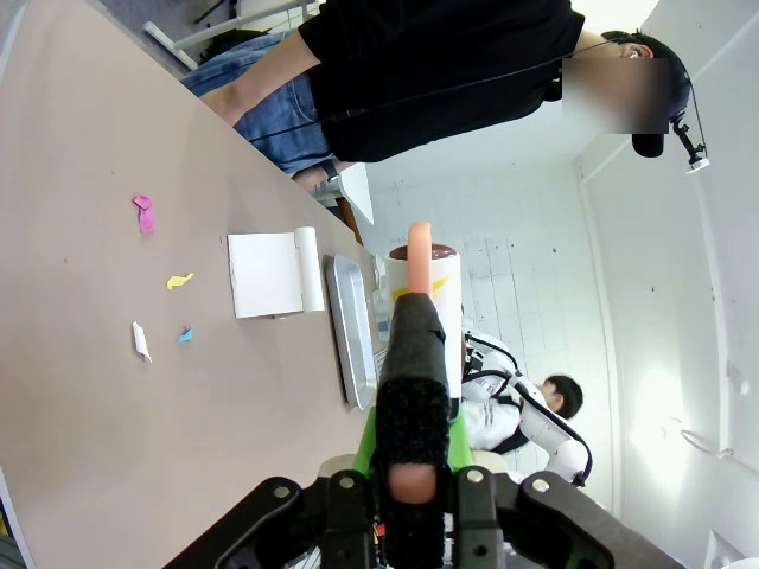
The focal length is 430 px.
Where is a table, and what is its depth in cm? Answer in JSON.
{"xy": [71, 415], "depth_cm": 22.6}
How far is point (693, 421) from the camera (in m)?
2.21
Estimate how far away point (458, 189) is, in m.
4.30
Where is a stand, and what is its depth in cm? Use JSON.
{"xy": [267, 276], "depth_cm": 51.5}
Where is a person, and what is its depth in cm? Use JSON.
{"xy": [415, 71], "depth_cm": 67.4}
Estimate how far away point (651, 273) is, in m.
2.74
